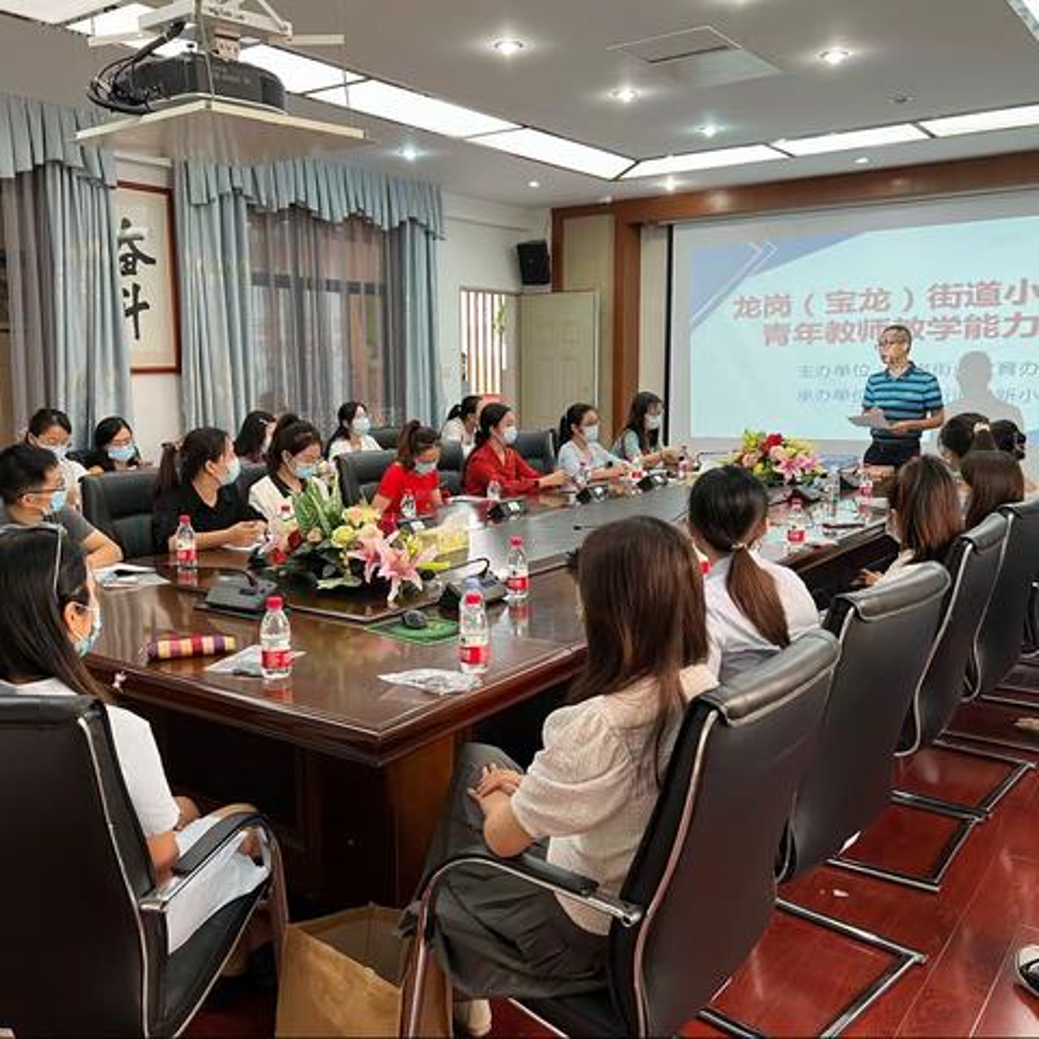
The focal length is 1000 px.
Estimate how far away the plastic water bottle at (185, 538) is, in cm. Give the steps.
Edges: (183, 514), (186, 569)
Physical size ~ 16.4 cm
Apparent size = sqrt((186 - 183)**2 + (569 - 514)**2) = 55 px
Distance = focal length * physical size / apparent size = 1000 * 16.4 / 55 = 298.2 cm
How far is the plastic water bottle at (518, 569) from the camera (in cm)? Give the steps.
Edges: (517, 536), (517, 603)
Physical size ~ 17.7 cm
Apparent size = 603 - 536 = 67 px
Distance = focal length * physical size / apparent size = 1000 * 17.7 / 67 = 264.2 cm
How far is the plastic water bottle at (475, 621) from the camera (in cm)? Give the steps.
Edges: (474, 580), (473, 674)
Physical size ~ 18.9 cm
Apparent size = sqrt((474 - 473)**2 + (674 - 580)**2) = 94 px
Distance = focal length * physical size / apparent size = 1000 * 18.9 / 94 = 201.1 cm
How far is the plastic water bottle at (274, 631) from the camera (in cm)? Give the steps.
Edges: (274, 594), (276, 679)
Physical size ~ 16.4 cm
Apparent size = sqrt((276 - 274)**2 + (679 - 594)**2) = 85 px
Distance = focal length * physical size / apparent size = 1000 * 16.4 / 85 = 192.9 cm
